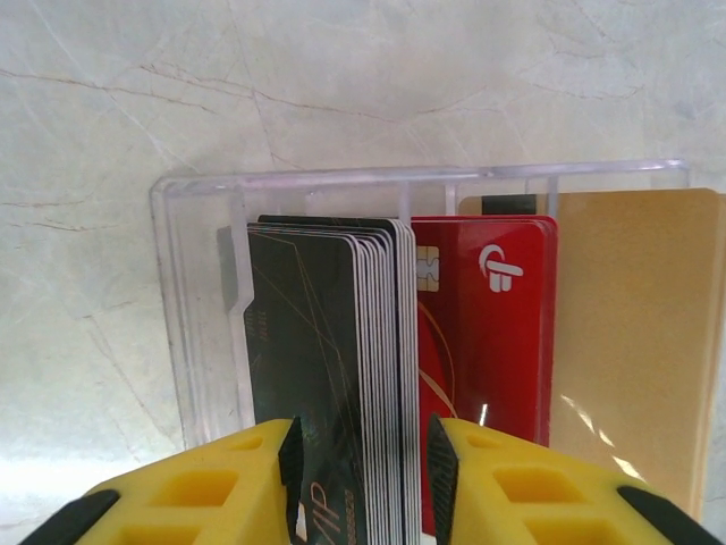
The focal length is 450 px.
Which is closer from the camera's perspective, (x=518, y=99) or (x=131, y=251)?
(x=131, y=251)

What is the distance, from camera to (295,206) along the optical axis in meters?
0.14

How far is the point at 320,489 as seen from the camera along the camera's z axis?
0.339ft

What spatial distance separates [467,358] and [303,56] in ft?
0.31

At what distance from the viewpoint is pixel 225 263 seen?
130 mm

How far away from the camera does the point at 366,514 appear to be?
0.09 metres

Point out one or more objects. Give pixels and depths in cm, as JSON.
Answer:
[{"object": "card box", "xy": [193, 341], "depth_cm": 13.1}]

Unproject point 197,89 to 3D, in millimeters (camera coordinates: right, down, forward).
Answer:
(-43, -50, 120)

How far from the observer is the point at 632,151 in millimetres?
179

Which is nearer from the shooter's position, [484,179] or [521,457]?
[521,457]

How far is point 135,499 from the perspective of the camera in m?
0.06

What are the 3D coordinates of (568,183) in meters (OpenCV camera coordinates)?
(0.081, -0.035, 0.170)

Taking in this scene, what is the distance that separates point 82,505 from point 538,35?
179mm

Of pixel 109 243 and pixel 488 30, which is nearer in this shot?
pixel 109 243

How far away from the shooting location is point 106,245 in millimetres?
119

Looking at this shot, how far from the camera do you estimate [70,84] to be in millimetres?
110

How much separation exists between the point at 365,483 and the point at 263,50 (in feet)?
0.37

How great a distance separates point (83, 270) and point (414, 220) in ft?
0.29
